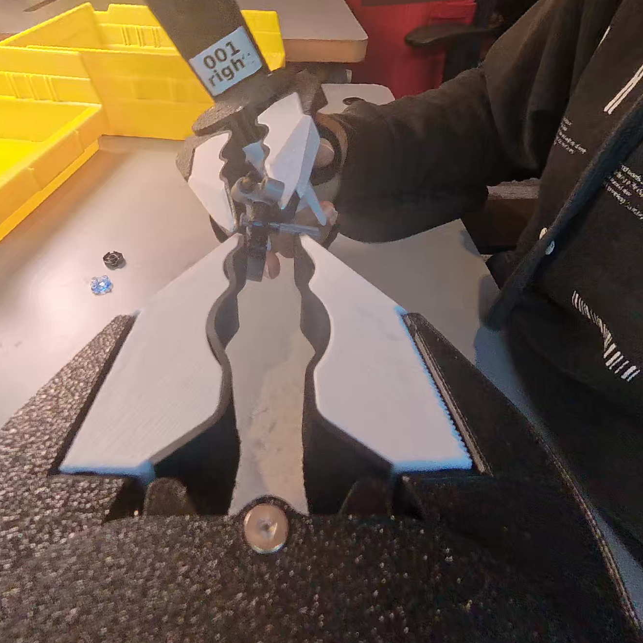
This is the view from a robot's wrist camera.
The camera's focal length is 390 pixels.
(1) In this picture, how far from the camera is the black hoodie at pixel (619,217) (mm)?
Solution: I'd say 207 millimetres.
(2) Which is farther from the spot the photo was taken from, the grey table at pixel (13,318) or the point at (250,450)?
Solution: The grey table at pixel (13,318), by depth.
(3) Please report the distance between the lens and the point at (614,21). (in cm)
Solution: The depth is 23.9 centimetres.
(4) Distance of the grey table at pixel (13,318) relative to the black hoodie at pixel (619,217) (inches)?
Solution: Straight line: 14.9 inches.
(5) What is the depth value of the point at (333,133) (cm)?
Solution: 30.3 centimetres.
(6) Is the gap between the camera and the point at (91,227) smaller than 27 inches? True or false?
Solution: True
